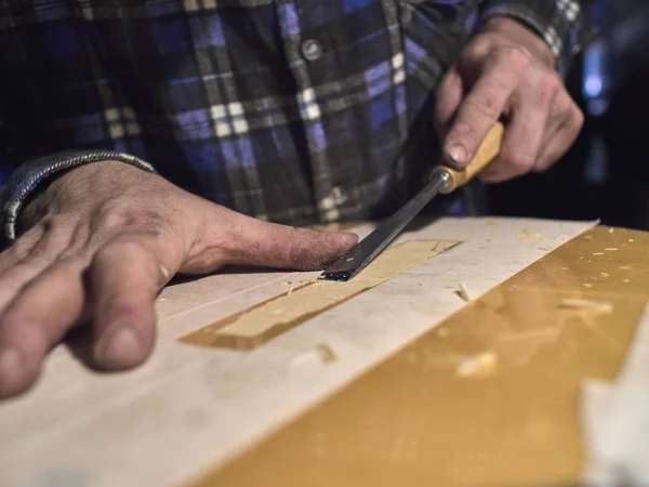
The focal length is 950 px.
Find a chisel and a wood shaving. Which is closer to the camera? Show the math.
Chisel: pixel (411, 209), depth ~ 71.5 cm
Wood shaving: pixel (586, 304), depth ~ 54.8 cm
Compare the depths: 54.8 < 71.5
Answer: wood shaving
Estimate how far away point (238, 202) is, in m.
0.838
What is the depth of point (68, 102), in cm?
81.6
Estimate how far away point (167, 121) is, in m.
0.813
